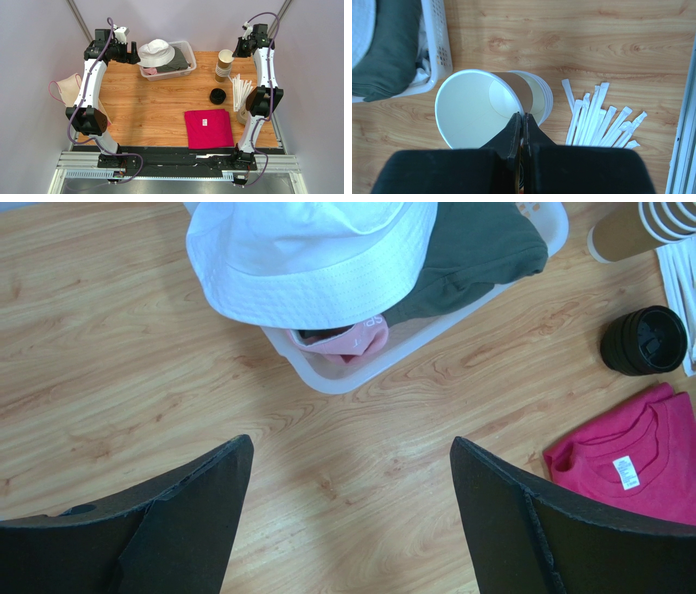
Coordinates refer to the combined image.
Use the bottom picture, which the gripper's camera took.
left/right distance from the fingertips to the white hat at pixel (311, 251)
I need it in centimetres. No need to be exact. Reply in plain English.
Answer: Relative to the jaws, the side-to-side position of the white hat at pixel (311, 251) is 3 cm left.
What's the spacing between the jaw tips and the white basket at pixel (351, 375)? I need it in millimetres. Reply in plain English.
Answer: Distance from the claw tips to the white basket at pixel (351, 375) is estimated at 192 mm.
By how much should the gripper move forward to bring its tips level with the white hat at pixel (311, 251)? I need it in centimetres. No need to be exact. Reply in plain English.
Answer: The along-axis distance from the fingertips to the white hat at pixel (311, 251) works out to 17 cm.
